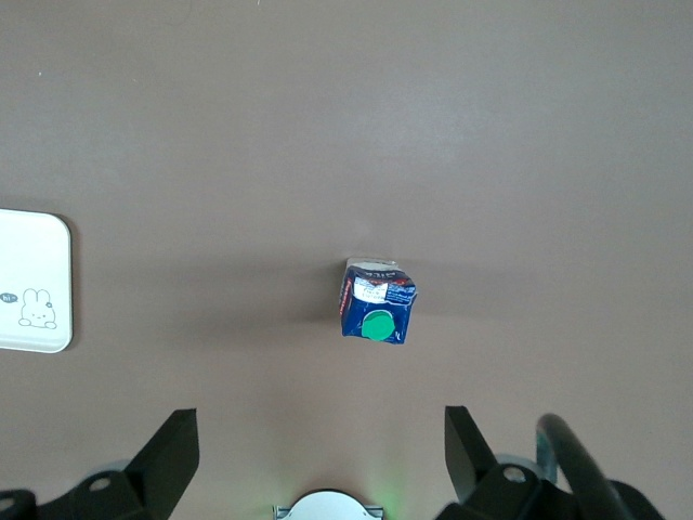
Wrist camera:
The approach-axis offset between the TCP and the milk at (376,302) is 26.5 centimeters.
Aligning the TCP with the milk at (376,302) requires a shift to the right.
